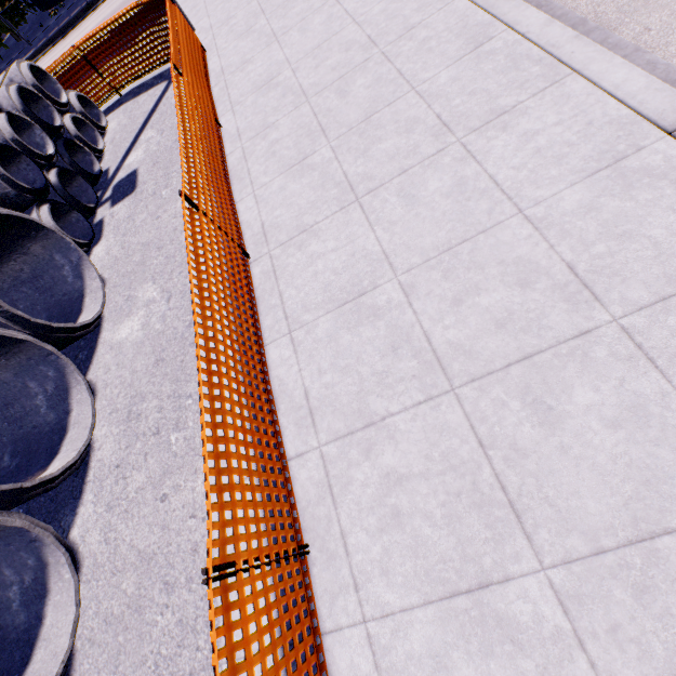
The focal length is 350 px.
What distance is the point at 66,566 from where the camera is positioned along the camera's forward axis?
369 cm

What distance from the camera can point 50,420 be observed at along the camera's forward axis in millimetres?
4919

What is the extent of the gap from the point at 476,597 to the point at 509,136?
13.2 ft

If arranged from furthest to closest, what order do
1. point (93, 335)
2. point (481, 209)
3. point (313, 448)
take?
point (93, 335)
point (481, 209)
point (313, 448)

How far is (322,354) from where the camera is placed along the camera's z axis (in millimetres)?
3428

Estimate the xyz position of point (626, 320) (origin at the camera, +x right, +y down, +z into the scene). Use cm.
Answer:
(208, -12, 248)

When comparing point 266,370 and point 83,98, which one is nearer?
point 266,370

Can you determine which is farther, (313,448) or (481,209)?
(481,209)

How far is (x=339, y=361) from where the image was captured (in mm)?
3318

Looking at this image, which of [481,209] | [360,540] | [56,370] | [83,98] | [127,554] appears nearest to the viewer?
[360,540]

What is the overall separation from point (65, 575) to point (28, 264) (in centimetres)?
482

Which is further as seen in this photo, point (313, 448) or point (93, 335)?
point (93, 335)

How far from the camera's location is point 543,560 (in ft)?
7.13

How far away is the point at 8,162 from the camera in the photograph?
6.17m

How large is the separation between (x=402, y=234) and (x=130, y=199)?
5988 mm

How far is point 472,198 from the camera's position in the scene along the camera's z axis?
3.41m

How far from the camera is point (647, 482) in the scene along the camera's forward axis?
2110mm

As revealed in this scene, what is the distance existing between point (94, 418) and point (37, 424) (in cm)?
108

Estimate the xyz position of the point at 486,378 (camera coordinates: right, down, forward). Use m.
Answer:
(1.17, 0.31, 2.72)

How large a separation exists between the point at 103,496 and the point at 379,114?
19.1 feet

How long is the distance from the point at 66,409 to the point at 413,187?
17.8 ft

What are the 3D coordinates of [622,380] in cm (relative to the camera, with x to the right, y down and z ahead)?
(194, 29, 235)

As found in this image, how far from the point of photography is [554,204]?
9.96ft
